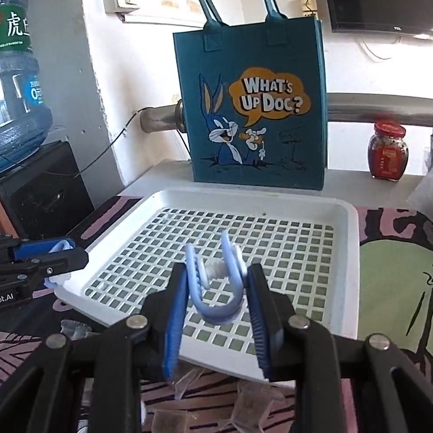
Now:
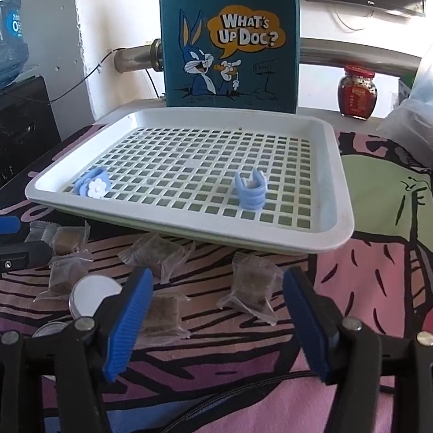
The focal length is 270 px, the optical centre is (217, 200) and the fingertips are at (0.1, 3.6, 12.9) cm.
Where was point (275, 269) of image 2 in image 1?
[274, 395]
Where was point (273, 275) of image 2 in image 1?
[271, 401]
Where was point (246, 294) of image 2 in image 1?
[243, 419]
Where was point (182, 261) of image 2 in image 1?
[195, 378]
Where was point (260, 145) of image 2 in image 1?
[284, 234]
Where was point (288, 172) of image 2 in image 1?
[308, 266]
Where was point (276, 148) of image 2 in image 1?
[300, 236]
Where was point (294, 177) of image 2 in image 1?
[313, 273]
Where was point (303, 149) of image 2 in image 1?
[326, 238]
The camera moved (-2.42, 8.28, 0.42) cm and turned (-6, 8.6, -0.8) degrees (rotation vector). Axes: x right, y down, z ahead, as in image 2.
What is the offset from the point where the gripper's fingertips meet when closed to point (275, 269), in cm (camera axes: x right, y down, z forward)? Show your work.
In image 1: (274, 395)
Lens distortion: too large to triangulate
Depth ≈ 17.8 cm
Right of the camera ≈ 4.0 cm
Down from the camera ≈ 4.7 cm
From the fingertips = (right, down, depth) - fingertips = (4.0, 4.7, 17.8) - (0.1, 3.6, 12.9) = (3.9, 1.1, 4.9) cm
Between the fingers? no
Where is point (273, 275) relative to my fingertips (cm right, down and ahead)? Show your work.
In image 1: (271, 401)
Lens distortion: too large to triangulate
Depth ≈ 17.0 cm
Right of the camera ≈ 3.7 cm
Down from the camera ≈ 4.9 cm
From the fingertips = (right, down, depth) - fingertips = (3.7, 4.9, 17.0) - (0.1, 3.6, 12.9) = (3.6, 1.3, 4.1) cm
Between the fingers? no
